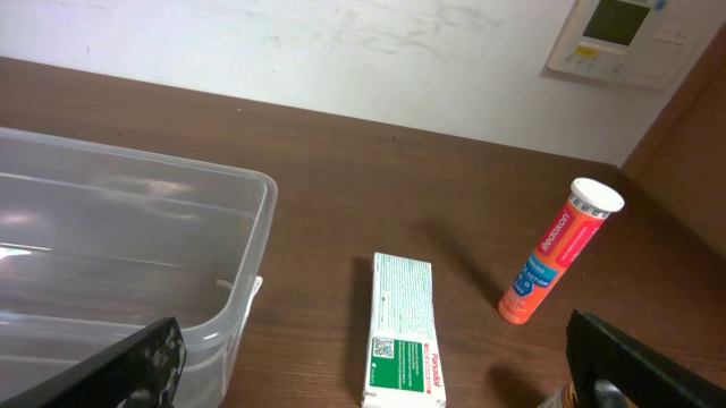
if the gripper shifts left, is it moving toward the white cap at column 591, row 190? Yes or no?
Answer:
no
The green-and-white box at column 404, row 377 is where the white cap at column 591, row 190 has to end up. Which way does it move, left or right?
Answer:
left
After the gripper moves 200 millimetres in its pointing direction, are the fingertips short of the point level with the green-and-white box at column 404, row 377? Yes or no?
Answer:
no
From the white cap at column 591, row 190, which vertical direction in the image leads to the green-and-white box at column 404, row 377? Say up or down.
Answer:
down
